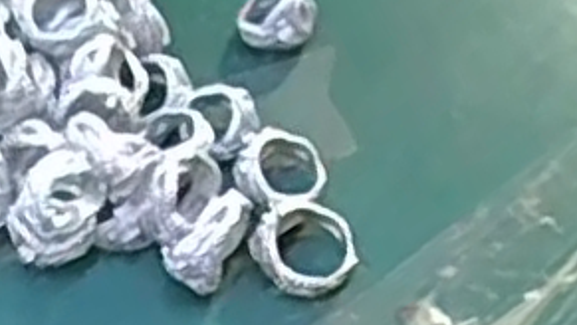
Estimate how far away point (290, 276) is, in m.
0.34
